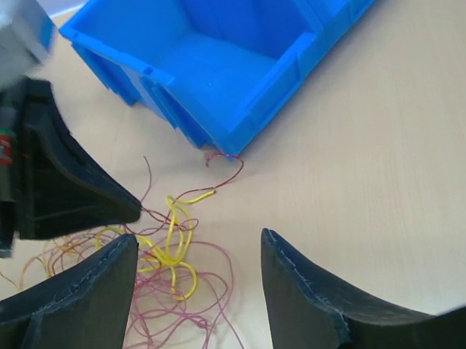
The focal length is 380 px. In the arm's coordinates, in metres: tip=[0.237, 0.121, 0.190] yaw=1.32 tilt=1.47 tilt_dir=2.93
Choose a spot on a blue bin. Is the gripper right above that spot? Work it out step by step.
Blue bin: pixel (212, 43)
Spot straight below the gripper: (291, 333)
Gap right in the picture ≈ -0.049 m
Gap up in the picture ≈ 0.354 m
Picture right, in the arm's axes = (cos(yaw), sin(yaw)) = (cos(1.32), sin(1.32)) = (0.248, 0.969)
Picture up, in the arm's axes = (-sin(yaw), cos(yaw)) = (-0.969, 0.248)
Move = gap right × picture right + gap up × picture up = -0.049 × (0.248, 0.969) + 0.354 × (-0.969, 0.248) = (-0.355, 0.040) m
Target = tip + move = (0.237, 0.121) + (-0.355, 0.040) = (-0.118, 0.161) m
Length of the move = √((-0.355)² + 0.040²) = 0.357 m
Lined up (within 0.02 m)? 0.357 ≥ 0.02, so no
